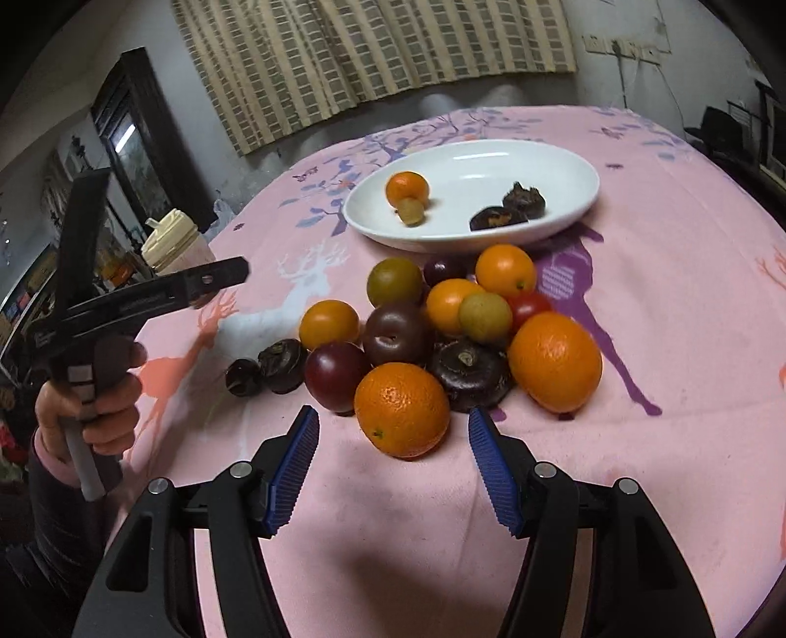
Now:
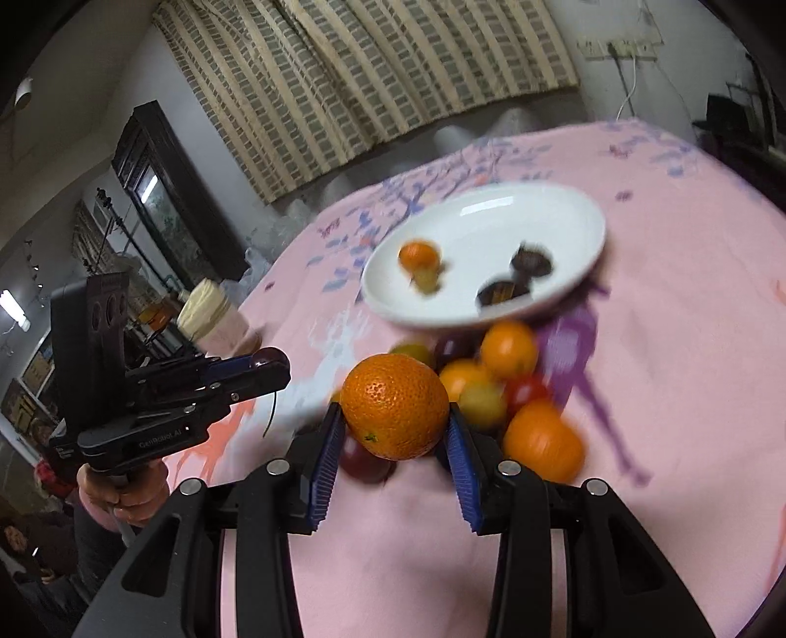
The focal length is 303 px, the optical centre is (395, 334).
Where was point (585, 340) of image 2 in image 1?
[582, 274]
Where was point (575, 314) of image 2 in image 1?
[570, 251]
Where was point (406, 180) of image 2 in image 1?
[390, 135]
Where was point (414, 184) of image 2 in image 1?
[399, 138]
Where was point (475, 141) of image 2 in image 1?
[463, 109]
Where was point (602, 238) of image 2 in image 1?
[597, 189]
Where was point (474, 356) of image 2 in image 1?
[467, 278]
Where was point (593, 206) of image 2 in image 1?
[587, 164]
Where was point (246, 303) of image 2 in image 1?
[213, 242]
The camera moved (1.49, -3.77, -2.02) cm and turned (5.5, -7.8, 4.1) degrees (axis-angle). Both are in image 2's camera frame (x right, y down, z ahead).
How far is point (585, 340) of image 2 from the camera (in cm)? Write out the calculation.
Match in image 1: (582, 274)
Lens distortion: too large to triangulate
Depth ≈ 18.0 cm
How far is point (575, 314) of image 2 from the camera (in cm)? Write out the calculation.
Match in image 1: (570, 251)
Lens distortion: too large to triangulate
Depth ≈ 19.7 cm
